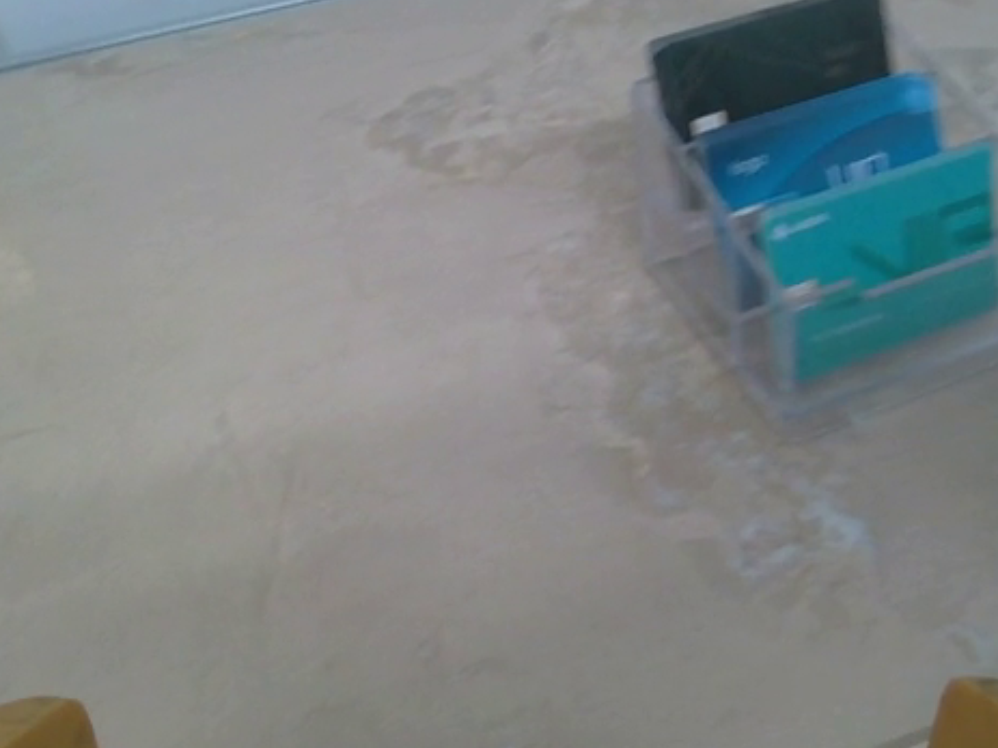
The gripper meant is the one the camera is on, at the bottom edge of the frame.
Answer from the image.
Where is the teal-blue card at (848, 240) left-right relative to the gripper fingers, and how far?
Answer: Roughly 0.108 metres right.
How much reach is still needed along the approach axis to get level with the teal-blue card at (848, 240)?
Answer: It's 0.192 metres.
